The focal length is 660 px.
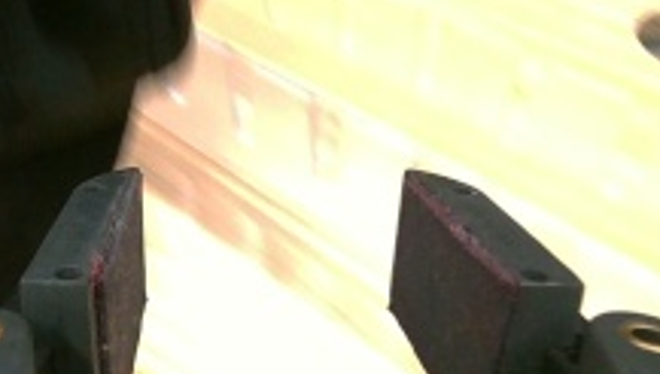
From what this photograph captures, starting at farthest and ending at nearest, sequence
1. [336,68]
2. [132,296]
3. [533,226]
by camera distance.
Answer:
[336,68], [533,226], [132,296]

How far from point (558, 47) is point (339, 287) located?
193mm

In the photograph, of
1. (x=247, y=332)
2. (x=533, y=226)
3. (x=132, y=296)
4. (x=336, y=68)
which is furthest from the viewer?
(x=336, y=68)

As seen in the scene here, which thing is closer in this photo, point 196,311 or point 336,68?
point 196,311

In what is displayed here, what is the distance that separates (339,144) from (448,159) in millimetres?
49

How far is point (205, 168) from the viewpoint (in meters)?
0.292

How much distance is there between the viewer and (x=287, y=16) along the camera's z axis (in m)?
0.372

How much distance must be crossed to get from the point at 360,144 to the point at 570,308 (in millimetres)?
232

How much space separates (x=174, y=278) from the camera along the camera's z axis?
0.834ft

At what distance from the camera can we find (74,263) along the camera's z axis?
7.3cm

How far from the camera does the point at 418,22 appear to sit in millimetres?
374

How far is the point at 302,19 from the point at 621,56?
164 millimetres

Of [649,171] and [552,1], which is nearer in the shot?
[649,171]

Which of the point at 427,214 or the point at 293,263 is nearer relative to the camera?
the point at 427,214

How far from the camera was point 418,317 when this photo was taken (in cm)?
10.4

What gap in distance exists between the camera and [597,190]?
0.304 m

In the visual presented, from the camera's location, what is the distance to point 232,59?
0.340 m

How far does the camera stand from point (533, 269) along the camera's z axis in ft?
0.268

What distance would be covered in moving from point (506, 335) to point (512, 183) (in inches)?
9.07

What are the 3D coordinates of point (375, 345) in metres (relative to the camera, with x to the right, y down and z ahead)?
(0.016, 0.057, 0.244)

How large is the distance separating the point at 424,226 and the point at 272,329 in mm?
156

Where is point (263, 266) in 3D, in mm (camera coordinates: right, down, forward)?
(-27, 31, 261)

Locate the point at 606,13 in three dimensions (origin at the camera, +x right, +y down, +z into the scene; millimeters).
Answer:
(147, -94, 389)
